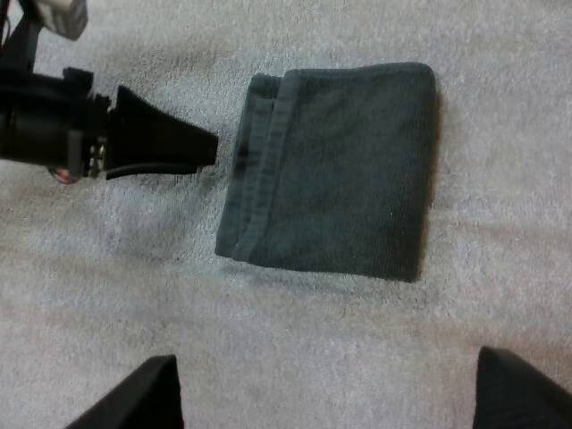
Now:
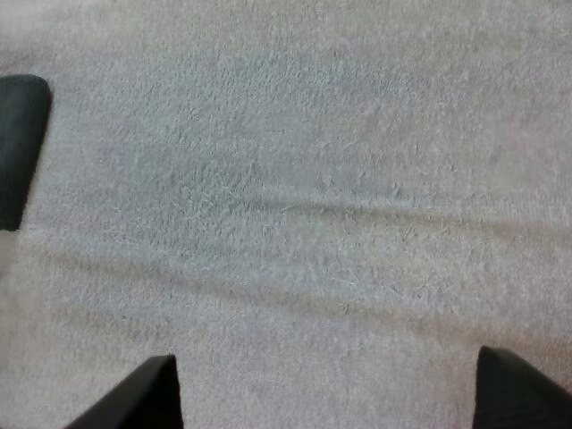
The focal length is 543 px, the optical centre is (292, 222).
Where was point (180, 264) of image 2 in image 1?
[175, 268]
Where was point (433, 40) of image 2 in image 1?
[430, 43]
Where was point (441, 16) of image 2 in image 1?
[438, 19]
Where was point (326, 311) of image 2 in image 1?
[323, 314]
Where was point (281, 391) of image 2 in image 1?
[277, 395]
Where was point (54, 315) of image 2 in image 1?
[49, 318]
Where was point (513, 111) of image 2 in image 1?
[509, 114]
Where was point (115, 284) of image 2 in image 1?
[111, 288]
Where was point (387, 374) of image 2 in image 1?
[384, 378]
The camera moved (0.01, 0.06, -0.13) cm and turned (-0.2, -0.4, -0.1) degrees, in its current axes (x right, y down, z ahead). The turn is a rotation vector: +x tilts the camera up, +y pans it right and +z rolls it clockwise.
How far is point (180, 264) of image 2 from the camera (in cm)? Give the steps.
Match in image 1: (175, 268)
Lens distortion: small
Corrected for the turn = (175, 268) rotated by (0.2, 0.4, 0.1) degrees = (179, 266)
Parallax in y = 266 - 264 = 2 px, too small to triangulate
Depth ≈ 40.7 cm
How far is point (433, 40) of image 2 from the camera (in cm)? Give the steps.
Match in image 1: (430, 43)
Lens distortion: small
Corrected for the turn = (430, 43) rotated by (0.2, 0.4, 0.1) degrees = (435, 41)
Parallax in x = 435 - 433 = 2 px, too small to triangulate
Depth ≈ 37.9 cm
